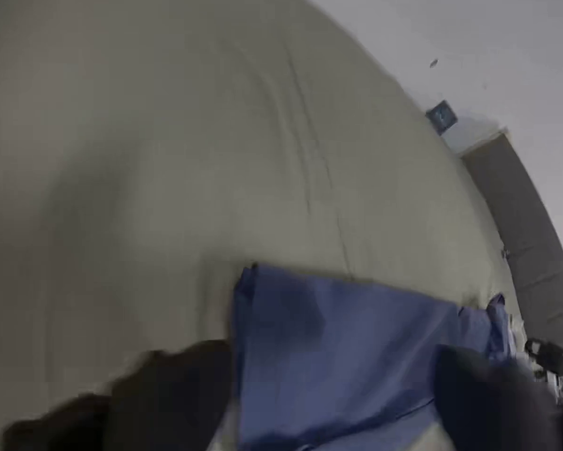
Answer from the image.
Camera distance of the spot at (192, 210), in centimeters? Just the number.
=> 15.5
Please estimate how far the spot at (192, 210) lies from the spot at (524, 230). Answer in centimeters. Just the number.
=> 128.7
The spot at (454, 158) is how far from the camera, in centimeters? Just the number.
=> 106.8
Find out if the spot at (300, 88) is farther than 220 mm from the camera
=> yes
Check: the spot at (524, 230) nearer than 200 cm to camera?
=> yes
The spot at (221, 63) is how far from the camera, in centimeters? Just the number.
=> 22.4
